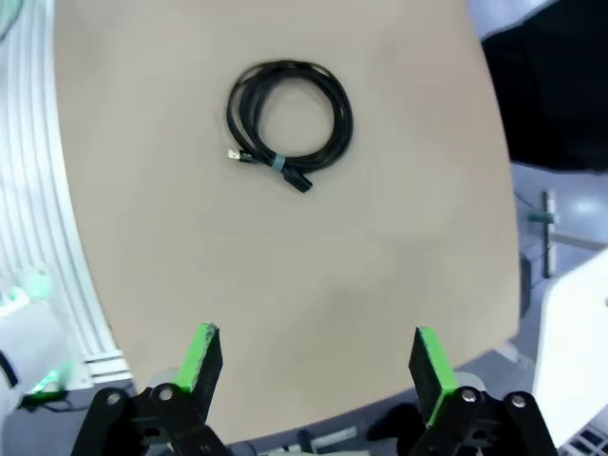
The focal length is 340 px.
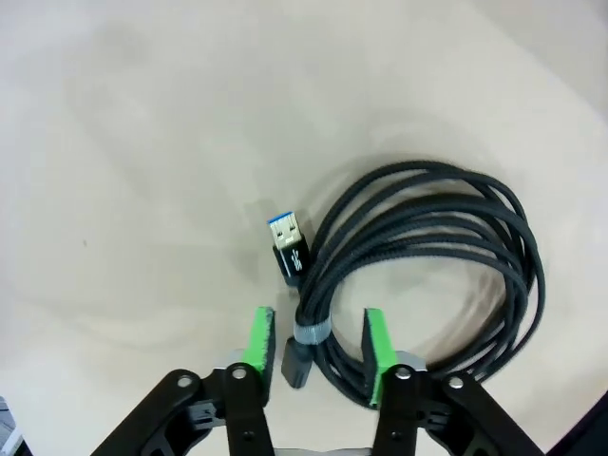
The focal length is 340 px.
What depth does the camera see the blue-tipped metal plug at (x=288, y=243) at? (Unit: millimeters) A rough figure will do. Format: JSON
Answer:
{"value_mm": 149}
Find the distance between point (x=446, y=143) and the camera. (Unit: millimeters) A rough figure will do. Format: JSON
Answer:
{"value_mm": 140}
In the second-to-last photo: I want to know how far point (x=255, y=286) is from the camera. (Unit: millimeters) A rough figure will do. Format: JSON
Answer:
{"value_mm": 405}
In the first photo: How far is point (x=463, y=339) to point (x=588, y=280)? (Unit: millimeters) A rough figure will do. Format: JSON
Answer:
{"value_mm": 377}
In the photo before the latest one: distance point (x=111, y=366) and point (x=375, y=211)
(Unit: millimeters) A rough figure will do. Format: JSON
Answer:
{"value_mm": 522}
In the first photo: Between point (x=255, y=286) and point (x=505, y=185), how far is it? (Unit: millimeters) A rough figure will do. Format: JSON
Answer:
{"value_mm": 391}
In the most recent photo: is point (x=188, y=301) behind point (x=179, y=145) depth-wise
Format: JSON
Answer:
{"value": true}
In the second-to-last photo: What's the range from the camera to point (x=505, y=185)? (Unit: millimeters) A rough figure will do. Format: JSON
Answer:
{"value_mm": 457}
